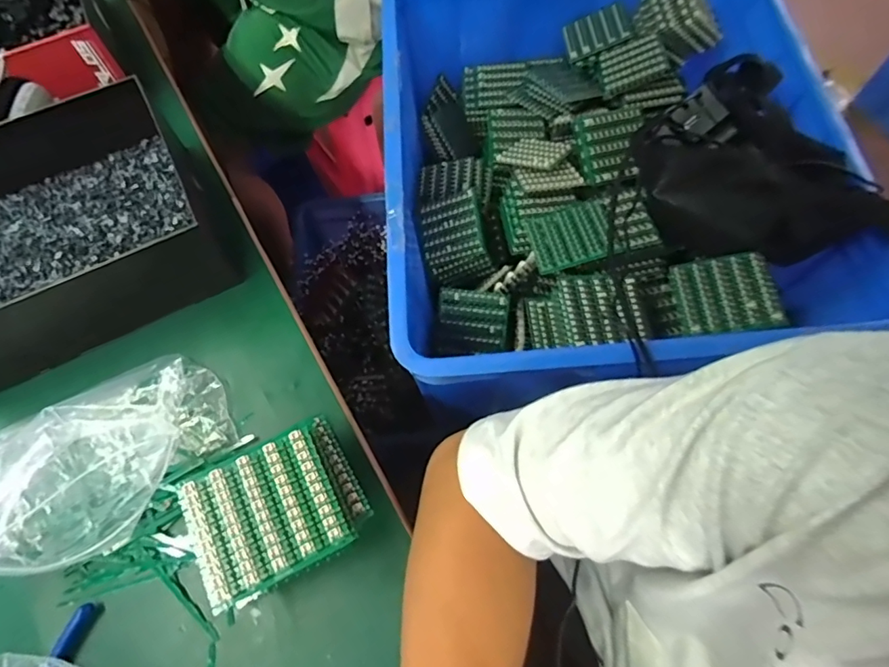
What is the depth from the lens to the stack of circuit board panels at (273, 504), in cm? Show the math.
Opposite edges: (196, 562), (359, 481)
Actual size across the line of sight: about 12.5 cm
Apparent size = sqrt((359 - 196)^2 + (562 - 481)^2) = 182 px
Focal length: about 500 px
Distance from the camera = focal length * actual size / apparent size = 500 * 12.5 / 182 = 34.3 cm
